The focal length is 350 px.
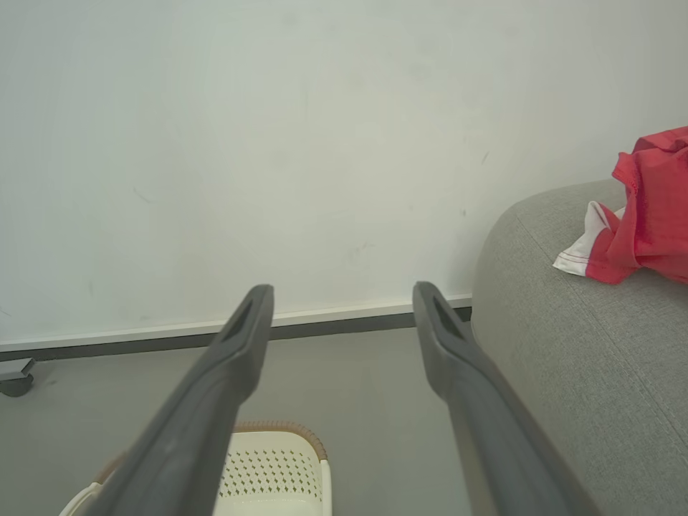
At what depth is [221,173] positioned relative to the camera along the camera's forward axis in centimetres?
60.7

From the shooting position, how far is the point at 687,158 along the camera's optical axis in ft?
0.765

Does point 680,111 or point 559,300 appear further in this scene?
point 680,111

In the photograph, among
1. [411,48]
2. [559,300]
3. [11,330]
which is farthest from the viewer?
[11,330]

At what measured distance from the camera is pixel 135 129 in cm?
58.1

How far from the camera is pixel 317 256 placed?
2.207 ft

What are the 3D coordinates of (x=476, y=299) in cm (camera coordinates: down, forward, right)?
(6.4, 54.0, 20.8)

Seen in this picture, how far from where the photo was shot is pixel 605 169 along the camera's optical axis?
0.560 m

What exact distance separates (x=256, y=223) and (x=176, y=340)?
363 mm

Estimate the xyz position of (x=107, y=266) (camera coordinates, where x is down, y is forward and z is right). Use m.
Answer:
(0.018, 0.710, -0.466)

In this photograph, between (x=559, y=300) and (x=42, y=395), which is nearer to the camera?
(x=559, y=300)

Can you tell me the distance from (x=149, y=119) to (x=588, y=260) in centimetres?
62.5

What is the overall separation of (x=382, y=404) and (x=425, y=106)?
490 millimetres

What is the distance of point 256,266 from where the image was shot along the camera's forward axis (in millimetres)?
690

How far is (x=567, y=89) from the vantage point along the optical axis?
1.680ft

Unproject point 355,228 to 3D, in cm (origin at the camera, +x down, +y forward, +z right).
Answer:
(-5.3, 64.0, 2.1)

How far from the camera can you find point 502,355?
0.413 meters

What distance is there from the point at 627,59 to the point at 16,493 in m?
1.182

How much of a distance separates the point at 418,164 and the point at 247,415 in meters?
0.534

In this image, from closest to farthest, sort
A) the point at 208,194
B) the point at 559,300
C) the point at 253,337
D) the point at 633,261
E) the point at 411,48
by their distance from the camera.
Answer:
the point at 253,337 → the point at 633,261 → the point at 559,300 → the point at 411,48 → the point at 208,194

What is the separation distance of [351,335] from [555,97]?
551mm

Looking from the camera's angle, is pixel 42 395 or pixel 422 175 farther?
pixel 42 395

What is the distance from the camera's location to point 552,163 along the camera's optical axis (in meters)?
0.563
